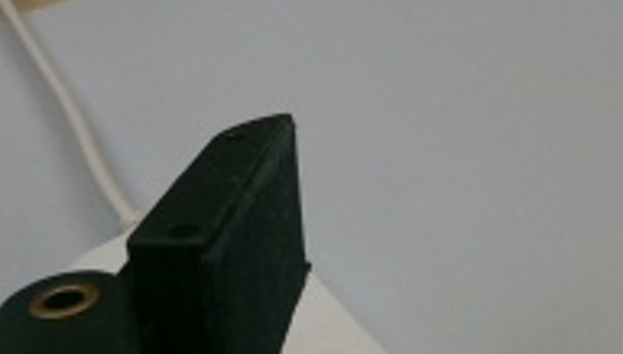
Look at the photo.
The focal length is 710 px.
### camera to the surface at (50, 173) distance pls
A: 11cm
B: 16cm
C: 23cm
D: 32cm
D: 32cm

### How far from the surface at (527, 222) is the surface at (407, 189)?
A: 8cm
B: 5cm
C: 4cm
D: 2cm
B: 5cm

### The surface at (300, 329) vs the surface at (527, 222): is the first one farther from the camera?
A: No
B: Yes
A: No

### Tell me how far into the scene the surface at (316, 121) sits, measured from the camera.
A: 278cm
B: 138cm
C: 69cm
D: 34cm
D: 34cm

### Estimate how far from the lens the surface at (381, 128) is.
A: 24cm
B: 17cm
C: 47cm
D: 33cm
D: 33cm

